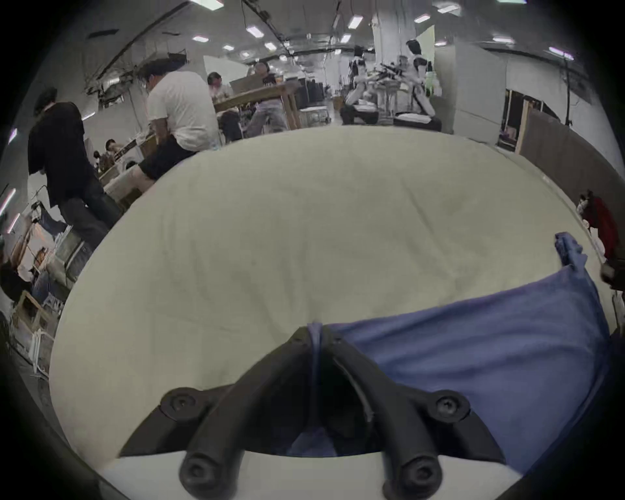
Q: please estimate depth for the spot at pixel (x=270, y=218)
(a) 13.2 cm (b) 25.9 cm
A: b
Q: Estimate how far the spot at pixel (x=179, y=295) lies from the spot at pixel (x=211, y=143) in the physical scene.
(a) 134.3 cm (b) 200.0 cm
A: a
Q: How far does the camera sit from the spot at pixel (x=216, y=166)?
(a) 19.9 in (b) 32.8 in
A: a
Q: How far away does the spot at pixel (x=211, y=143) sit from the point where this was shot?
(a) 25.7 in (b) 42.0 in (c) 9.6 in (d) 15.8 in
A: b
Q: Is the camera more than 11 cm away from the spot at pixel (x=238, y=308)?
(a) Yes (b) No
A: a
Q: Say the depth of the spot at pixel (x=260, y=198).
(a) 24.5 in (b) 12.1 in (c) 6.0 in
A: b
